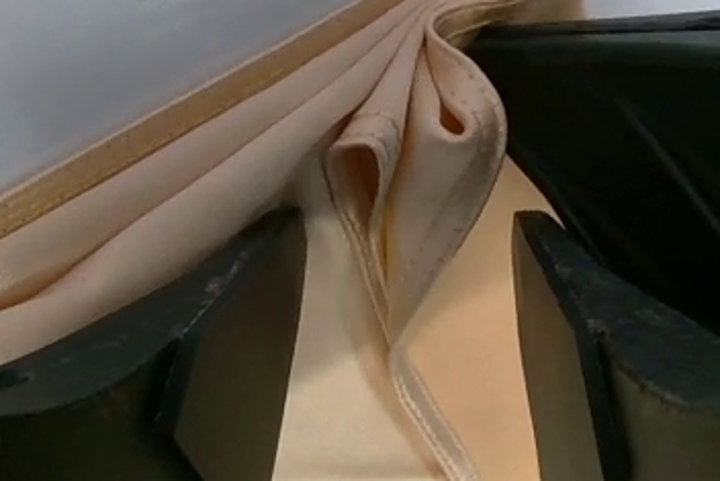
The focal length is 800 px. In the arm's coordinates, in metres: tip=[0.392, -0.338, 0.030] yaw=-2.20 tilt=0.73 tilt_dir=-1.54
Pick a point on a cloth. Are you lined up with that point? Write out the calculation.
Cloth: pixel (365, 121)
Going straight down, the gripper lands at: (406, 221)
Error right in the picture: about -0.006 m
Error up in the picture: about 0.022 m
Picture right, in the arm's axes = (cos(yaw), sin(yaw)) = (cos(-2.20), sin(-2.20)) = (-0.589, -0.808)
Picture up, in the arm's axes = (-sin(yaw), cos(yaw)) = (0.808, -0.589)
Move = error right * picture right + error up * picture up = -0.006 * (-0.589, -0.808) + 0.022 * (0.808, -0.589) = (0.021, -0.008) m
Goal = tip + move = (0.392, -0.338) + (0.021, -0.008) = (0.413, -0.346) m
Length of the move = sqrt(0.021^2 + (-0.008)^2) = 0.022 m
Lined up (within 0.02 m)? 0.022 >= 0.02, so no
